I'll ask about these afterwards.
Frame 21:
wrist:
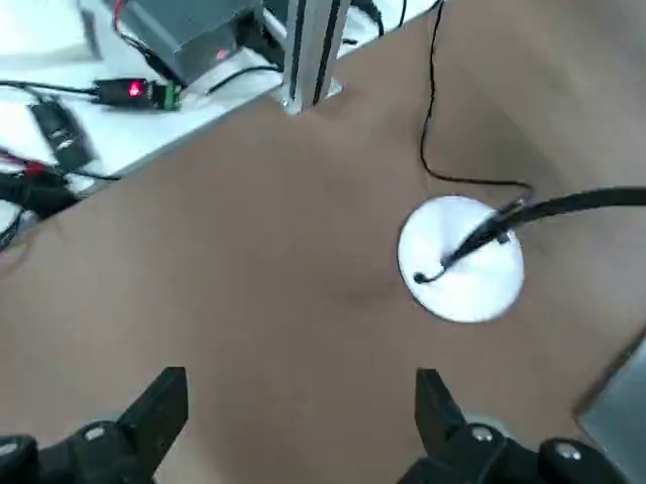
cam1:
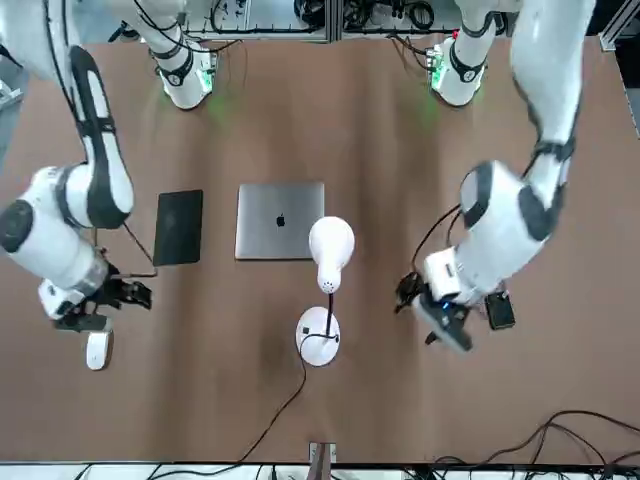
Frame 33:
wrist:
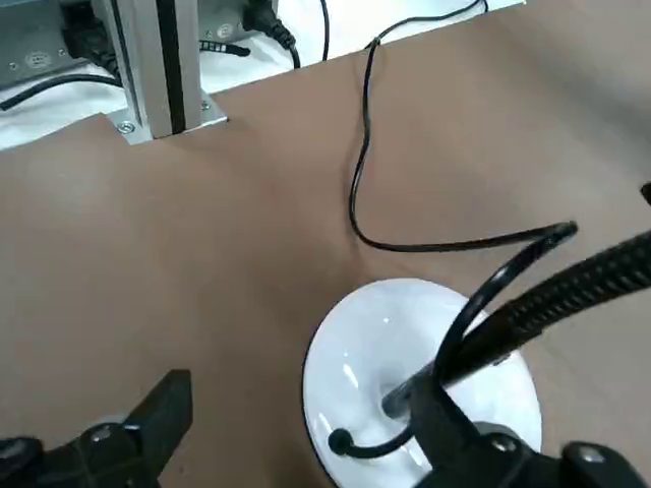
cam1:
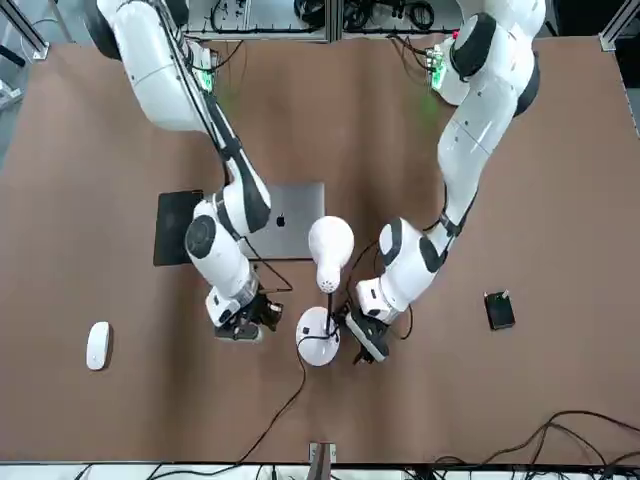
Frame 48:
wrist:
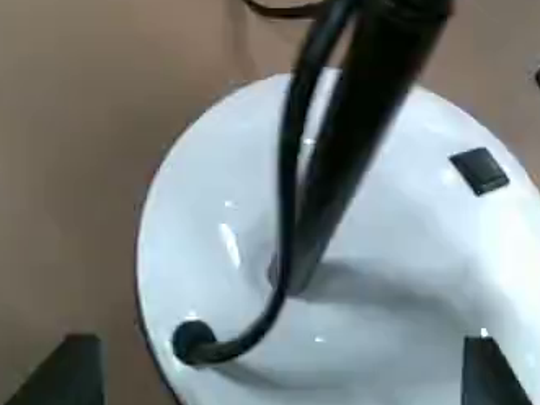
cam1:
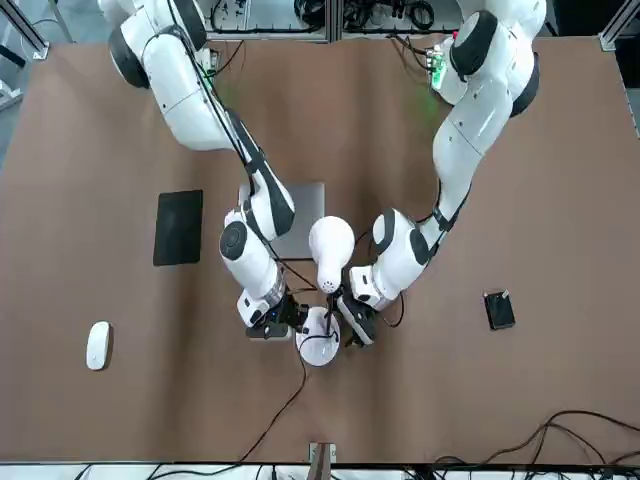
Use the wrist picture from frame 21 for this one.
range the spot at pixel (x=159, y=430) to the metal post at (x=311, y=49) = 34.3cm
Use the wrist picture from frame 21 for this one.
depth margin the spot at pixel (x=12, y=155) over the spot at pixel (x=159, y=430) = 27.0cm
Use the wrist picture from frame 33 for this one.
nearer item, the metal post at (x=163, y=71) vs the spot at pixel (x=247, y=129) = The metal post at (x=163, y=71)
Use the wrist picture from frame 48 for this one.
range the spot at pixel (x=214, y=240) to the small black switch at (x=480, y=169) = 9.5cm
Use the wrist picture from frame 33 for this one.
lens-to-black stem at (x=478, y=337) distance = 12.0cm
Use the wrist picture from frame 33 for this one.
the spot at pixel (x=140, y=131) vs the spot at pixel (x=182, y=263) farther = The spot at pixel (x=140, y=131)
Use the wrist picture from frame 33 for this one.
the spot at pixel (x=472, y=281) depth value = 28.3cm
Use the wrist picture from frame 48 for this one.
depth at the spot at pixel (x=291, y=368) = 18.2cm
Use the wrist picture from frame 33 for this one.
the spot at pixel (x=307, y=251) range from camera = 26.4cm
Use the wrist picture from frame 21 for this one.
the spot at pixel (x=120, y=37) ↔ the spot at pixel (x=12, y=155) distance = 18.3cm
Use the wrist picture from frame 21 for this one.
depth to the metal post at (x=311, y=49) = 36.1cm
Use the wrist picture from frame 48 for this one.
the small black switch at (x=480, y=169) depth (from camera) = 21.6cm
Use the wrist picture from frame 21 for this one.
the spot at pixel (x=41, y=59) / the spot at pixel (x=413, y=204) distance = 43.9cm
